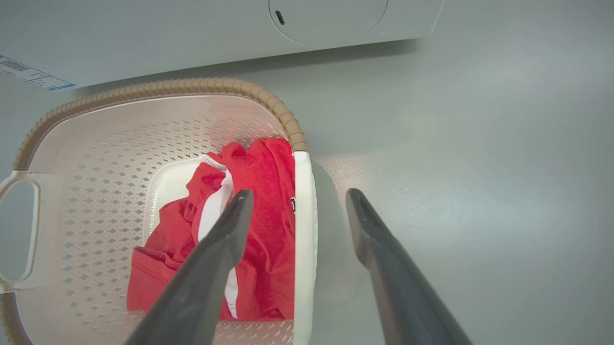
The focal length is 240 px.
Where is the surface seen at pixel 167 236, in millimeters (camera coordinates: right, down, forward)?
(-155, 52, 260)

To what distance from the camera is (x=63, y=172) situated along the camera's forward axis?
24.9 cm

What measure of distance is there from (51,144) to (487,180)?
1.561 ft

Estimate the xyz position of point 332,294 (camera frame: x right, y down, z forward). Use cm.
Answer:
(2.5, 10.4, 23.5)

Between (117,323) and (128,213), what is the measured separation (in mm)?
138

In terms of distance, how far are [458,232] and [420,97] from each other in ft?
0.549

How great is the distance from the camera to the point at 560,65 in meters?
0.255

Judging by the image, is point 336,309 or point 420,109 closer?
point 336,309

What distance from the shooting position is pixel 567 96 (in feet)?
0.818

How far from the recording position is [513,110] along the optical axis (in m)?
0.265

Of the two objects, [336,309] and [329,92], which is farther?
[329,92]

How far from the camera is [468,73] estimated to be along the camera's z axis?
282mm

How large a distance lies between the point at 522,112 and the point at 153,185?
0.477m

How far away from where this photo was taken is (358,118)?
0.288 m

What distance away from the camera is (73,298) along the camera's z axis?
0.237 meters

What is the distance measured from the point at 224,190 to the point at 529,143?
1.104 feet

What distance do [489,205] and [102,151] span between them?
1.464ft

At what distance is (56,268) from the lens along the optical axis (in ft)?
0.779

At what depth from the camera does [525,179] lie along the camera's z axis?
0.252 m

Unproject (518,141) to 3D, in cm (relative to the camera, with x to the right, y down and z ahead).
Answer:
(24.0, -5.6, 25.9)

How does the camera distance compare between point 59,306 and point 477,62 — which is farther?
point 477,62
